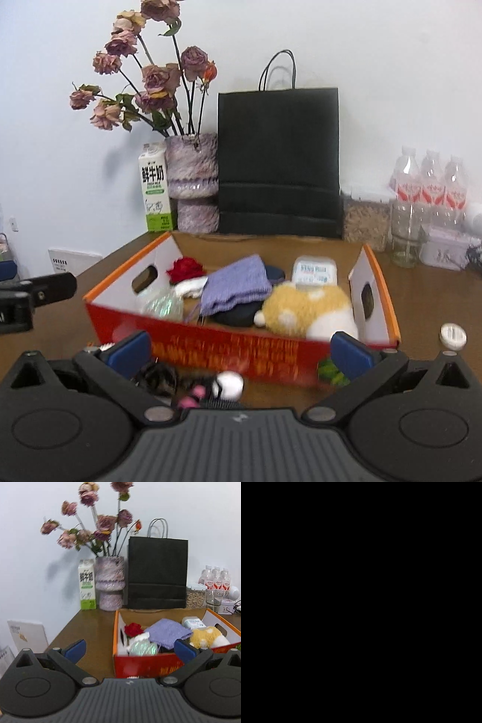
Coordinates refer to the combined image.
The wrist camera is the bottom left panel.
Query: Tell me: the yellow plush toy near (206, 636) or the white wipes tub near (192, 623), which is nearer the camera?
Options: the yellow plush toy | the white wipes tub
Result: the yellow plush toy
Query: Checking: how far is the milk carton near (86, 585) from my camera right now?
Options: 61.1 centimetres | 245.6 centimetres | 122.5 centimetres | 492.1 centimetres
Result: 61.1 centimetres
Query: Depth order question: does the purple cloth near (166, 632) come after point (47, 530) going away from the camera?
Options: No | Yes
Result: No
Query: how far away is the black paper bag near (157, 572) from the camera in this shot
Options: 31.7 centimetres | 55.1 centimetres
Result: 55.1 centimetres
Query: If I drew a straight line from point (180, 532) to the milk carton near (86, 585), how long would it be?
Options: 51.9 centimetres | 29.7 centimetres
Result: 51.9 centimetres
Query: If you measured from the camera, would point (183, 673) or point (18, 622) be closer?
Options: point (183, 673) | point (18, 622)
Result: point (183, 673)
Query: Depth estimate for point (149, 648), please.
Options: 28.4 centimetres | 16.4 centimetres | 49.3 centimetres
Result: 28.4 centimetres
